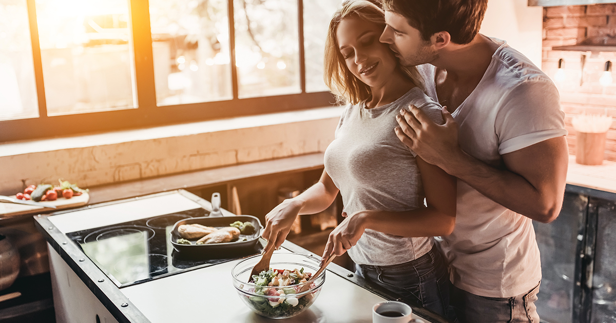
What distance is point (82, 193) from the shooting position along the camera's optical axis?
2.69 metres

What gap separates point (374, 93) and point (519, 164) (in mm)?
500

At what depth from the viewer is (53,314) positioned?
97.3 inches

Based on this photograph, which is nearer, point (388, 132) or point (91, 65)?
point (388, 132)

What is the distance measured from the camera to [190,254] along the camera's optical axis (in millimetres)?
1821

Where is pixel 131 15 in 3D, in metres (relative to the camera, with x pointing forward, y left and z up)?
(3.33, 1.14, 0.94)

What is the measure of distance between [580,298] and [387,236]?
2.08 metres

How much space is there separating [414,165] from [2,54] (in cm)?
273

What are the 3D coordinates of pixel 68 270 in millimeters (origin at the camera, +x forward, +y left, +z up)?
(2043, 948, -434)

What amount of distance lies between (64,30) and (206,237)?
2.08 m

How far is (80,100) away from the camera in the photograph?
340 centimetres

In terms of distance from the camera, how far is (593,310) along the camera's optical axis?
9.68 feet

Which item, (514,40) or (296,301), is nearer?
(296,301)

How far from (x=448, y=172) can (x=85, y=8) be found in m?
2.79

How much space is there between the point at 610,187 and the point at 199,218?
7.16ft

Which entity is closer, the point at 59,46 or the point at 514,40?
the point at 59,46

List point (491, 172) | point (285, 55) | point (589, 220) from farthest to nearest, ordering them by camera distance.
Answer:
point (285, 55) → point (589, 220) → point (491, 172)

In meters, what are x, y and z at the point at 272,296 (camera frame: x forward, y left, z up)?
(1.29, 0.09, -0.34)

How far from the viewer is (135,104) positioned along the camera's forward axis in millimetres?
3484

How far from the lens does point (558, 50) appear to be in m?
3.60

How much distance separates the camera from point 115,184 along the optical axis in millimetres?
3047

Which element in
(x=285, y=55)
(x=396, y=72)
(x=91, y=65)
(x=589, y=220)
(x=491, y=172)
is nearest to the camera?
(x=491, y=172)

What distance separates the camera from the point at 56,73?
327 cm
